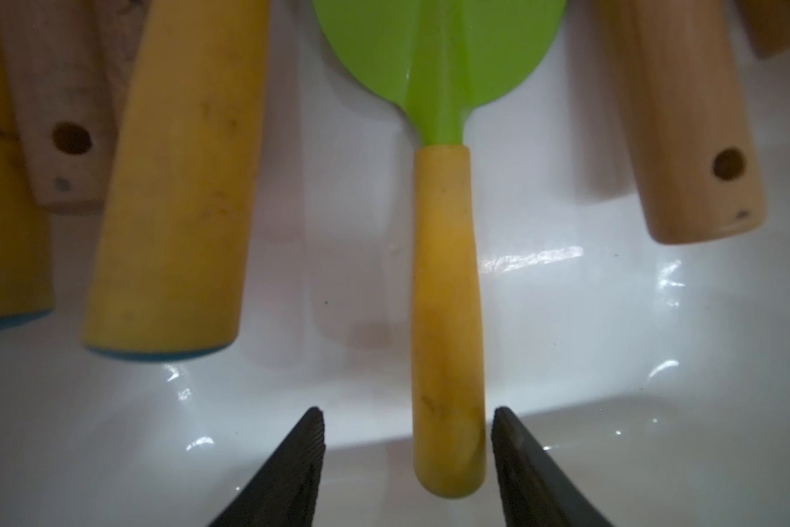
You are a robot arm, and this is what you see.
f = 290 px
Operator: Would moving the thicker yellow handle rightward in the camera view bring it horizontally closer to the green-bladed shovel?
Robot: yes
Operator: If the two vertical halves of the frame changed places, would the thicker yellow handle be found to the right of the centre line?
Robot: yes
Operator: Were the two exactly the same model, which would appear tinier in this gripper's view, the green-bladed shovel or the thicker yellow handle?
Robot: the green-bladed shovel
